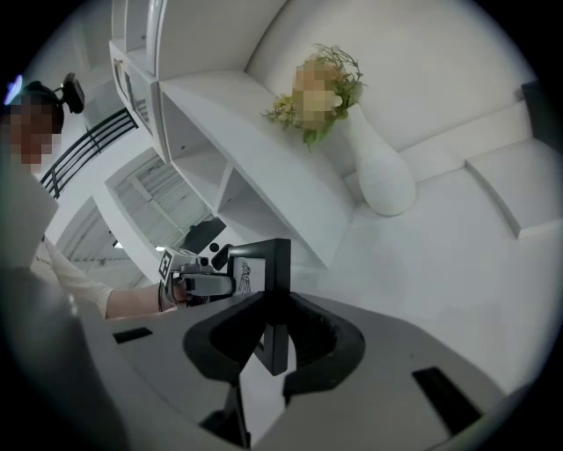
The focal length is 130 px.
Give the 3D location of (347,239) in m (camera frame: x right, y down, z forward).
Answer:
(0.147, 0.025, 0.266)

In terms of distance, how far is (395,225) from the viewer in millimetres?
192

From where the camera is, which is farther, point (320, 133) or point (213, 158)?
point (213, 158)

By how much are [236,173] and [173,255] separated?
0.195 m

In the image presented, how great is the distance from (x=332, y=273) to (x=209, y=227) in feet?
2.332

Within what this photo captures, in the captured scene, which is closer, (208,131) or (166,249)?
(208,131)

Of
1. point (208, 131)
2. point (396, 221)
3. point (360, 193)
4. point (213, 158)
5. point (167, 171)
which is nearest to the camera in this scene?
point (208, 131)

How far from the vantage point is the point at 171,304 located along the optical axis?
21.7cm

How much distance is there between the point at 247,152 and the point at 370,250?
0.259 m

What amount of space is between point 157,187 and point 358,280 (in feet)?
10.549

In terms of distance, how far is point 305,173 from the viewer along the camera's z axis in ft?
0.816

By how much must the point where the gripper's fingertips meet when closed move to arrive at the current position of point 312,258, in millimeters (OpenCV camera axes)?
(70, 5, 136)

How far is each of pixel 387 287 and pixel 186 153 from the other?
61.7cm

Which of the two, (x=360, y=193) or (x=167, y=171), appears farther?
(x=167, y=171)

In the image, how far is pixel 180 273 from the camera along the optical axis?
19.8 centimetres

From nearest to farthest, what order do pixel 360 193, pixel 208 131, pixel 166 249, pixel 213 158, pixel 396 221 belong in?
pixel 208 131 < pixel 396 221 < pixel 166 249 < pixel 360 193 < pixel 213 158

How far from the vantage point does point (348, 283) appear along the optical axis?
7.32 inches

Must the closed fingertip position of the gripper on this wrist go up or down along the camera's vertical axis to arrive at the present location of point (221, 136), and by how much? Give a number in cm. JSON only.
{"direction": "up", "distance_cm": 19.2}

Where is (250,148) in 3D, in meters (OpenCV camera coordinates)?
(-0.047, -0.128, 0.194)

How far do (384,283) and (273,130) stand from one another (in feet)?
1.038

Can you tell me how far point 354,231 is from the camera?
10.58 inches

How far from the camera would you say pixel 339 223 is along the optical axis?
0.278m

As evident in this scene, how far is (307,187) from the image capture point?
0.797ft

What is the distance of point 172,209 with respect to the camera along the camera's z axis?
307.8 cm

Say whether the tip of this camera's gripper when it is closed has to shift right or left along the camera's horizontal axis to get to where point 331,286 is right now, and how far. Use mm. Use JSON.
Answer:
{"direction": "right", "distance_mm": 94}

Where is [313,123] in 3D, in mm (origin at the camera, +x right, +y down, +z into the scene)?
(57, -174, 186)

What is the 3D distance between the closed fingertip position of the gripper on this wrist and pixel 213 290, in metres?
0.121
